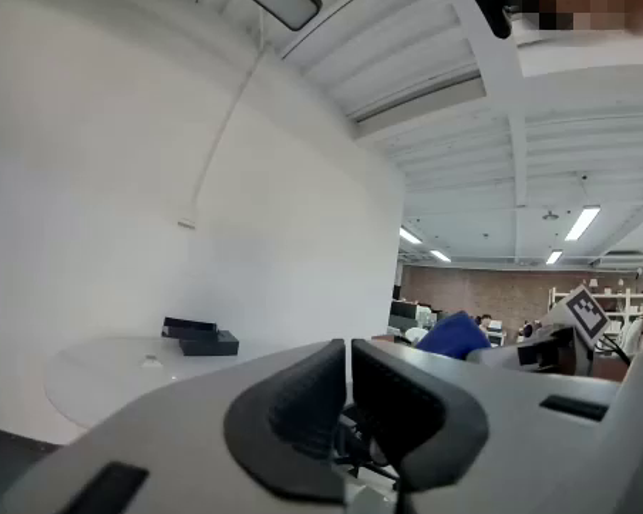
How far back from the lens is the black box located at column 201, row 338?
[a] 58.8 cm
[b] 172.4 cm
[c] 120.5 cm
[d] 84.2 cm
[d]
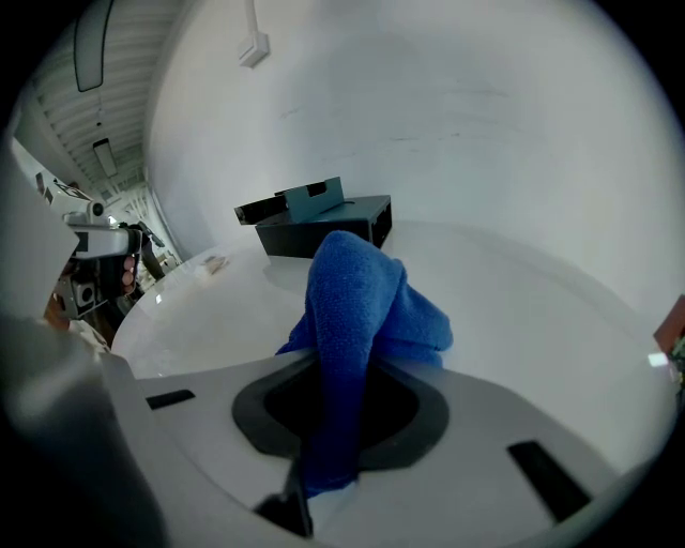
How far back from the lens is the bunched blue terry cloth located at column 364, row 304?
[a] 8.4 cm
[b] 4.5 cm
[a]
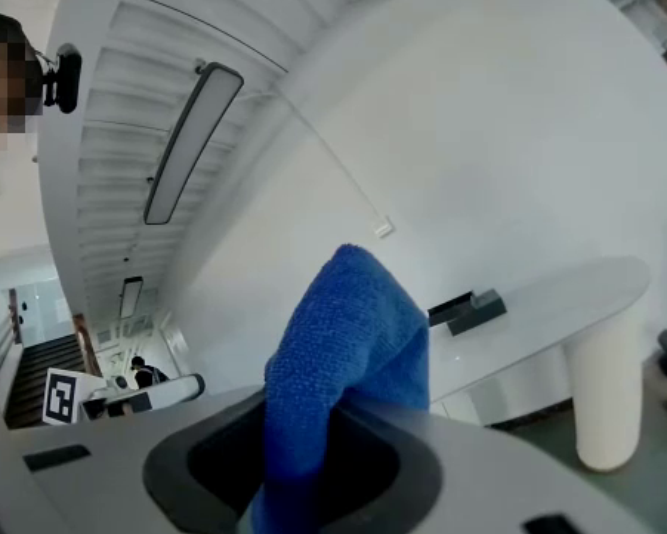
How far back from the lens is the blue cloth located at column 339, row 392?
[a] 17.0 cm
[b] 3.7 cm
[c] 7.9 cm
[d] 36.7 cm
[c]
